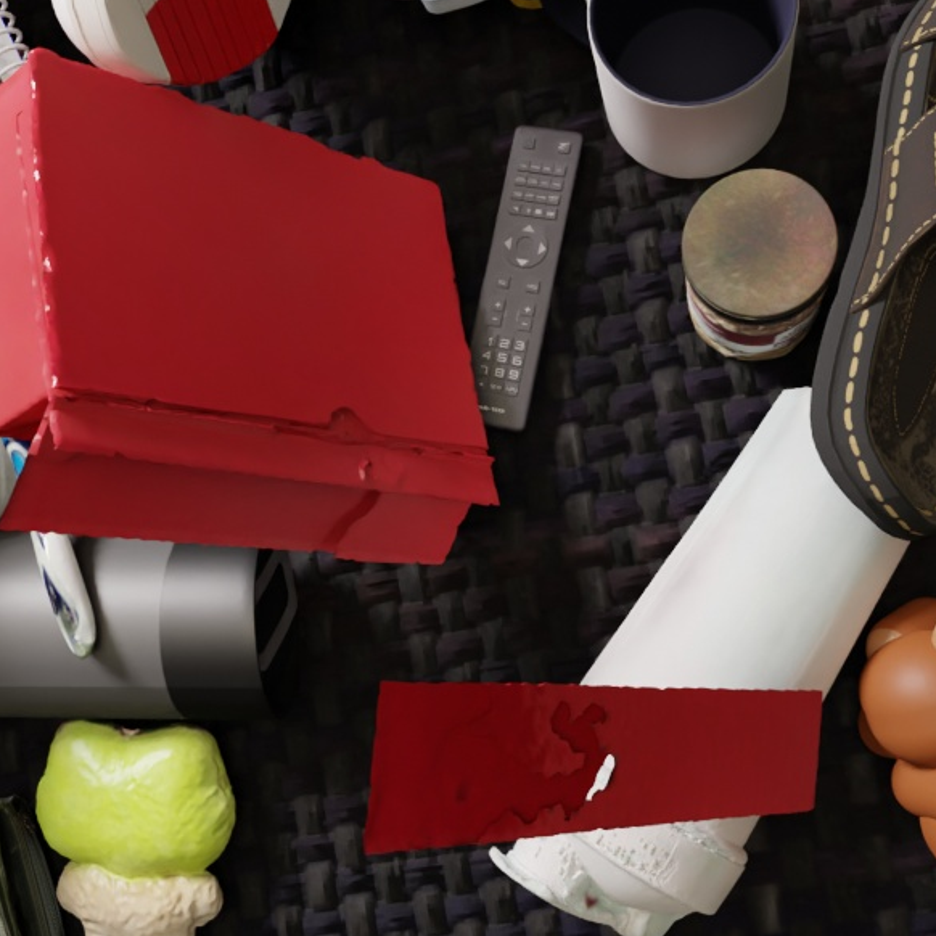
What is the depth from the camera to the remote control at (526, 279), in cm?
65.1
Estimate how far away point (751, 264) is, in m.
0.556
